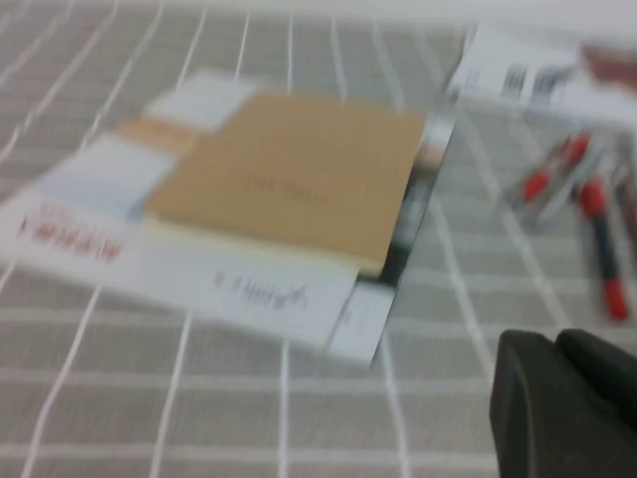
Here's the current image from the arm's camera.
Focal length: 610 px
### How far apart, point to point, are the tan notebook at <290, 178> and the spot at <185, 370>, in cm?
15.5 cm

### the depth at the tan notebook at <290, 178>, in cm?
38.9 cm

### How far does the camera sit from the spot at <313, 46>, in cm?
63.2 cm

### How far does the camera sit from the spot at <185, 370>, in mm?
277 mm

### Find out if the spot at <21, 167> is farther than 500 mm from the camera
no

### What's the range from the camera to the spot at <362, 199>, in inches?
14.9 in

